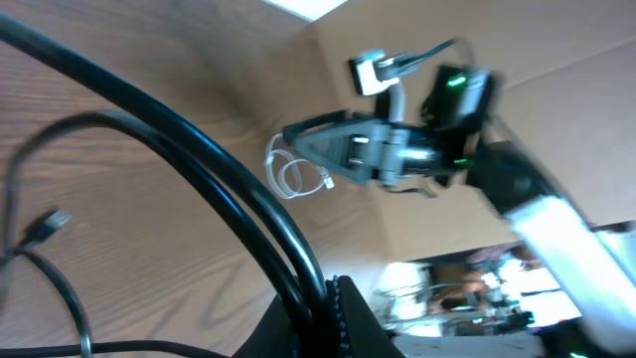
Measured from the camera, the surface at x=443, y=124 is 34.9 centimeters away.
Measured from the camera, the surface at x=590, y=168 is 80.7 centimeters away.
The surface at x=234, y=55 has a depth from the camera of 63.5 centimeters.
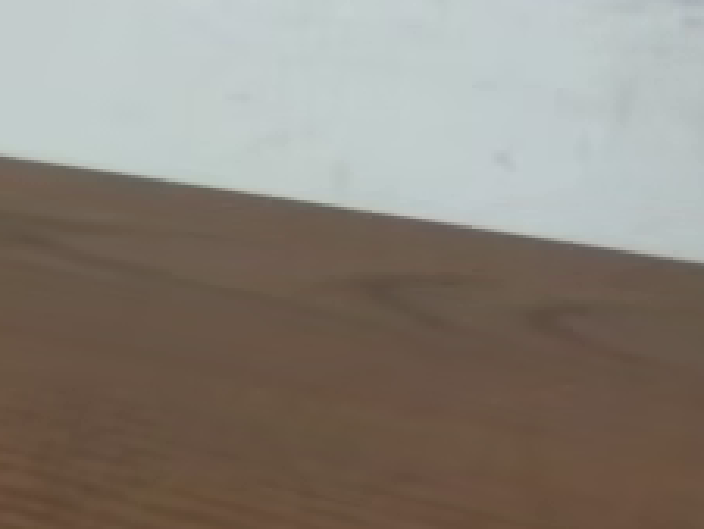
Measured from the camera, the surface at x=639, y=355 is 51.5 centimeters away.
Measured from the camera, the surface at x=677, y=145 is 59.5 centimeters away.
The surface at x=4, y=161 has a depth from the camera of 62.4 centimeters.
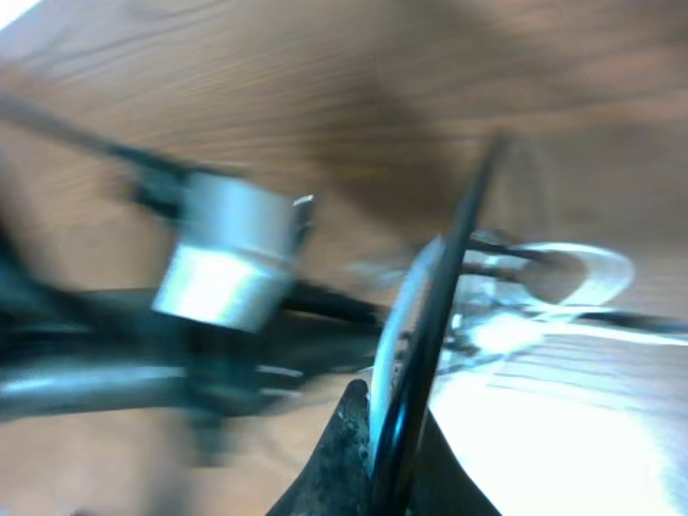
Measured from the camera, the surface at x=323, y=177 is 39.4 centimeters away.
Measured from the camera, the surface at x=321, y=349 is 22.0 centimeters away.
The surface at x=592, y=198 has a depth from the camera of 27.5 centimeters.
